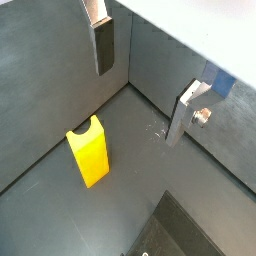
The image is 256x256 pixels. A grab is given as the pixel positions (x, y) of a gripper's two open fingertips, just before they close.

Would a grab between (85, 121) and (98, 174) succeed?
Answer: Yes

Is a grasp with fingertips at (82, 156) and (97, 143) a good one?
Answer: No

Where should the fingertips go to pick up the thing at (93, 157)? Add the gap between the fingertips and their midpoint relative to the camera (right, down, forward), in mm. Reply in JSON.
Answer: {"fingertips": [[71, 167], [107, 133]], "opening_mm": 68, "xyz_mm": [-54, 24, 245]}

